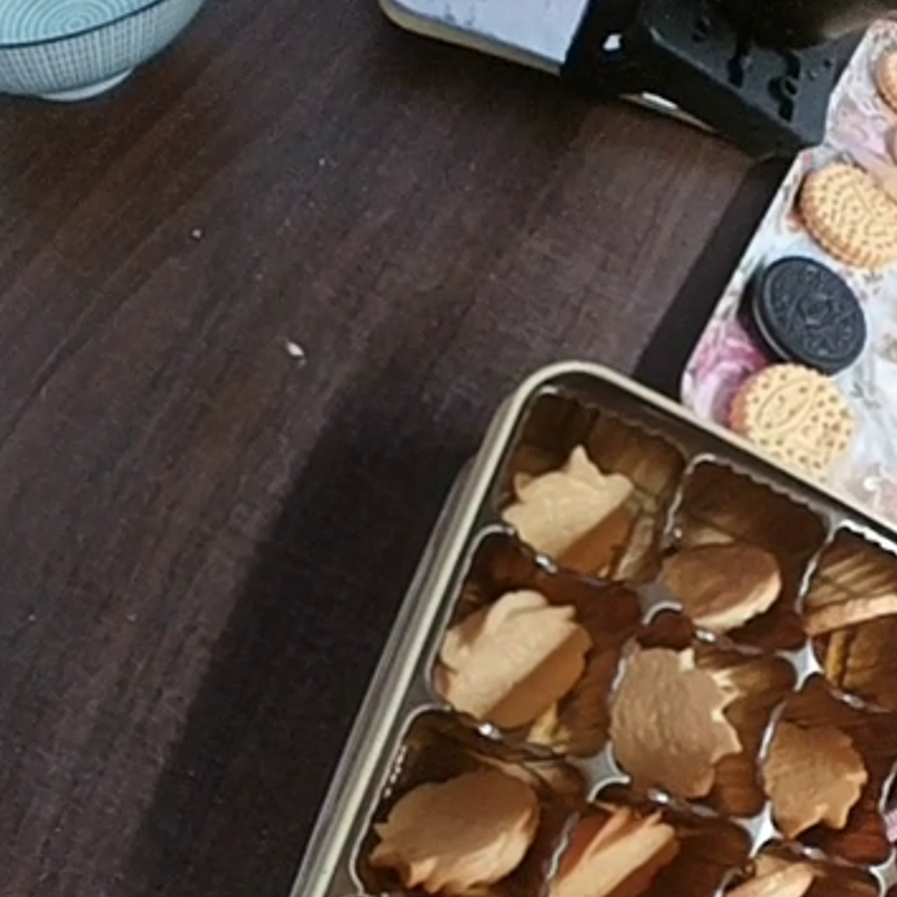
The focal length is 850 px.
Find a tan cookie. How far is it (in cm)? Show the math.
Position in the image: (789, 411)
Edge pixels: (749, 380), (845, 452)
Span in the image = √((845 - 749)² + (452 - 380)²) = 120 px
True span ≈ 4.0 cm
Distance = focal length · true span / span in the image = 850 · 4.0 / 120 = 28.3 cm
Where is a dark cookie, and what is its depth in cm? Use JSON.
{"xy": [807, 315], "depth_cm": 28.1}
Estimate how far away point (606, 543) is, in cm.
21.5
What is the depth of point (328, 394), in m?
0.239
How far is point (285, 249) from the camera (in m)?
0.244
